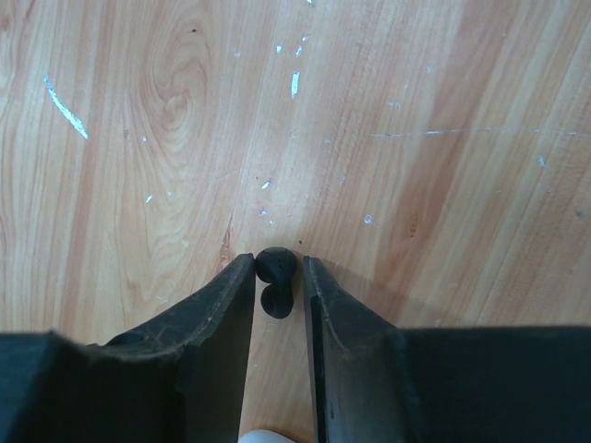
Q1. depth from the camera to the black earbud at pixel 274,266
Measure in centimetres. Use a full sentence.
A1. The estimated depth of the black earbud at pixel 274,266 from the camera is 14.8 cm.

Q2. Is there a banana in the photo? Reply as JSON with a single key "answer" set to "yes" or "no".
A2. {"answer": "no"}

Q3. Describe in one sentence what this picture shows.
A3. Two black gripper fingers are positioned around a small, rounded black object that looks like an earbud, on a scuffed wood-grain surface, with the edge of something white at the bottom.

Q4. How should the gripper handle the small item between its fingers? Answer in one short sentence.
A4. Close the fingers gently around it so that it isn't crushed and doesn't slip out.

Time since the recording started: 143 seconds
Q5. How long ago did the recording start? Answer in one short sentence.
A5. The recording started 143 seconds ago.

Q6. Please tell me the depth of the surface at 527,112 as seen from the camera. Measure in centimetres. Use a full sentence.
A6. Looking through the camera, the surface at 527,112 is about 11.8 cm away.

